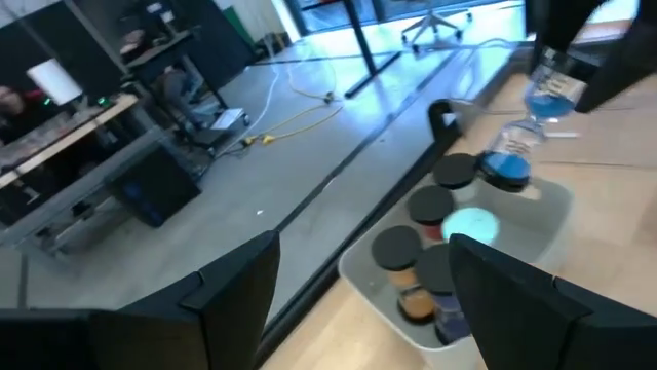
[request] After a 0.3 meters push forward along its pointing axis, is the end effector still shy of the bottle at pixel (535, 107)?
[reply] nope
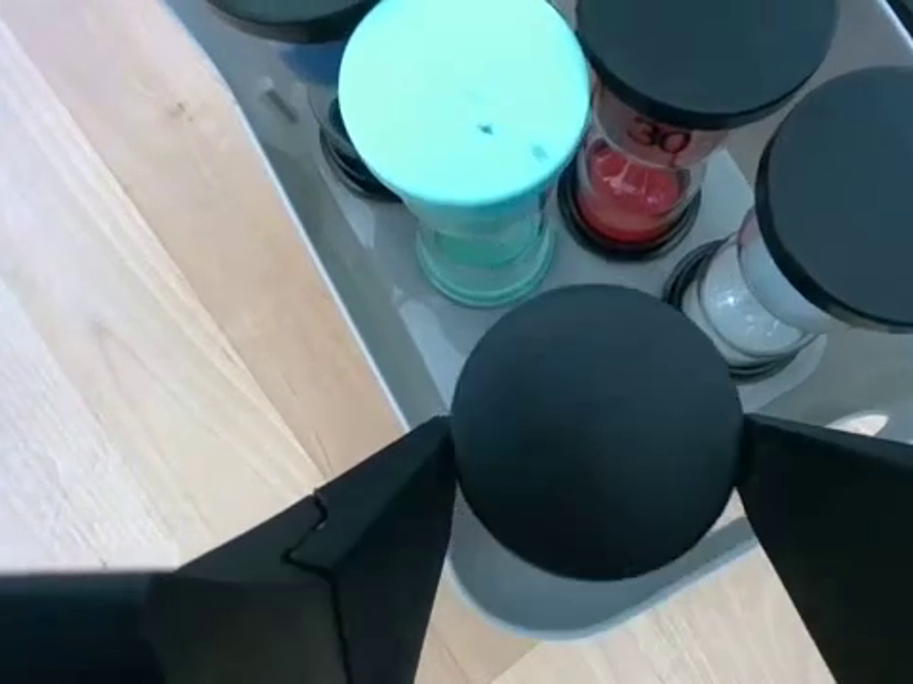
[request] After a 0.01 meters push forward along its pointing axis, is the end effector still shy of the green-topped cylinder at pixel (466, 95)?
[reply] yep
